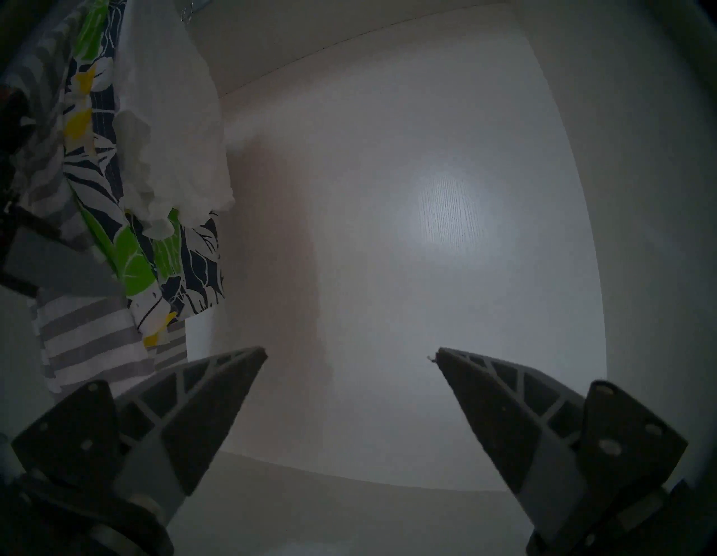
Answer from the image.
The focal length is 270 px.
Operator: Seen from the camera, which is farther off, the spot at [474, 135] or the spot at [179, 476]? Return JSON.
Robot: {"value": "spot at [474, 135]"}
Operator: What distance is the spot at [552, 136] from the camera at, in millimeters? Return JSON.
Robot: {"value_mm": 407}
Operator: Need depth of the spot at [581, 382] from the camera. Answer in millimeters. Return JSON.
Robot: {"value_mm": 361}
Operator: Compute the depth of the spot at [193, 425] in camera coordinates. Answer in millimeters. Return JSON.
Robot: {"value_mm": 69}
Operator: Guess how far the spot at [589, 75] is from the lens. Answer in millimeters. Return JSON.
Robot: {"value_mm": 274}
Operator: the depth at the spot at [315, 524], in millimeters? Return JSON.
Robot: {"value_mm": 351}
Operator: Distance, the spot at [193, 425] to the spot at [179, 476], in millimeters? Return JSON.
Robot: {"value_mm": 14}
